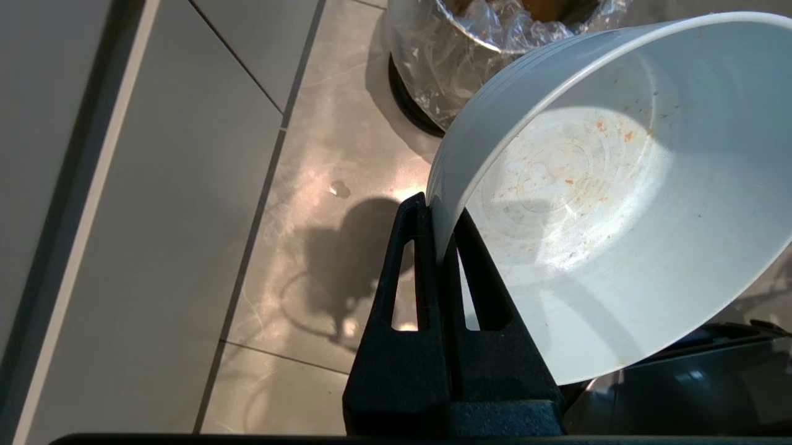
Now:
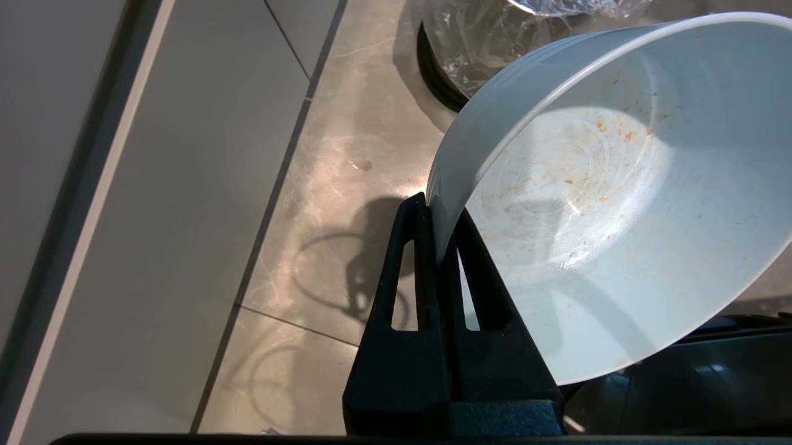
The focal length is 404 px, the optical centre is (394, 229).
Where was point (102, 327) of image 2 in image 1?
[80, 400]
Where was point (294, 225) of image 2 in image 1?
[276, 257]
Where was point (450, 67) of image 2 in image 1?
[422, 98]
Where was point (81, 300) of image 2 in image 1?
[56, 380]
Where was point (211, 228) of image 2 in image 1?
[190, 278]
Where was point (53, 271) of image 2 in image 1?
[24, 356]
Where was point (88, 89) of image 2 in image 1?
[52, 176]
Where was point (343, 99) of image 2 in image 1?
[318, 128]
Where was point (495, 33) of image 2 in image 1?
[464, 69]
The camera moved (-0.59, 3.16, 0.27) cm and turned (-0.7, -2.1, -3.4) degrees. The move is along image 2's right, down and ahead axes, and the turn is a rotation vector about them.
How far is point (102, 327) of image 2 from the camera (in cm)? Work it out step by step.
In image 1: (80, 400)
Lens distortion: small
Corrected for the turn = (80, 400) rotated by (0.7, 2.1, 3.4) degrees = (95, 372)
Parallax in y = 372 - 327 = 45 px
Pixels from centre = 372 - 229 = 143 px
Depth = (focal length * move down - pixels from centre * move ahead) / parallax = (404 * 3.16 - 143 * 0.27) / 45 = (1276.64 - 38.61) / 45 = 1238.03 / 45 = 27.5 cm
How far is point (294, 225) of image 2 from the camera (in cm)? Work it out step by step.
In image 1: (276, 257)
Lens distortion: small
Corrected for the turn = (276, 257) rotated by (0.7, 2.1, 3.4) degrees = (291, 245)
Parallax in y = 245 - 225 = 20 px
Pixels from centre = 245 - 229 = 16 px
Depth = (focal length * move down - pixels from centre * move ahead) / parallax = (404 * 3.16 - 16 * 0.27) / 20 = (1276.64 - 4.32) / 20 = 1272.32 / 20 = 63.6 cm
